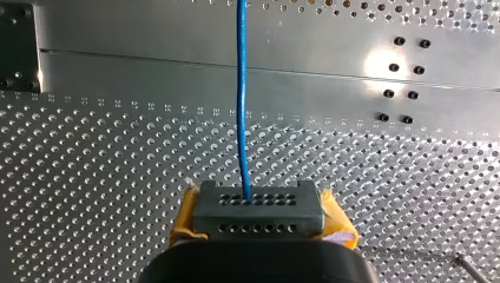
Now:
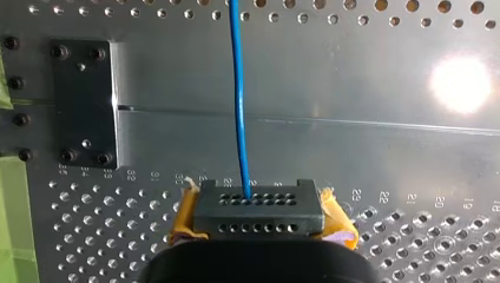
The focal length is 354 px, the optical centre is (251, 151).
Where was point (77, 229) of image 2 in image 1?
[13, 138]
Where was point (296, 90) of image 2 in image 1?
[159, 41]
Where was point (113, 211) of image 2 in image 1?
[40, 124]
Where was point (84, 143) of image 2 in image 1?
[17, 74]
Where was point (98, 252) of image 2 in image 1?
[29, 155]
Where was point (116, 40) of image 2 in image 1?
[38, 4]
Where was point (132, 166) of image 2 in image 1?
[52, 92]
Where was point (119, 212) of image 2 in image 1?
[44, 125]
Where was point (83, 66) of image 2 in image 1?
[14, 21]
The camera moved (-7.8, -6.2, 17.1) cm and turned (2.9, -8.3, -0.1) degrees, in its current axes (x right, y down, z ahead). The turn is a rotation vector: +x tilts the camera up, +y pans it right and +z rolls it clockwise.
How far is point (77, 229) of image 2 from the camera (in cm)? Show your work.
Match in image 1: (13, 138)
Lens distortion: small
With the camera's turn undone = (13, 138) rotated by (-2.9, 8.3, 0.1) degrees = (81, 156)
Parallax in y = 156 − 229 = -73 px
Pixels from centre = 156 − 151 = 5 px
Depth = (focal length × move down − pixels from centre × move ahead) ÷ parallax = (354 × (-6.2) − 5 × 17.1) ÷ (-73) = (-2194.8 − 85.5) ÷ (-73) = -2280.3 ÷ (-73) = 31.2 cm
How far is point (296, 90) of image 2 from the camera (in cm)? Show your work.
Match in image 1: (159, 41)
Lens distortion: small
With the camera's turn undone = (159, 41) rotated by (-2.9, 8.3, 0.1) degrees = (213, 63)
Parallax in x = 213 − 296 = -83 px
Pixels from centre = 213 − 251 = -38 px
Depth = (focal length × move right − pixels from centre × move ahead) ÷ parallax = (354 × (-7.8) − (-38) × 17.1) ÷ (-83) = (-2761.2 − (-649.8)) ÷ (-83) = -2111.4 ÷ (-83) = 25.4 cm
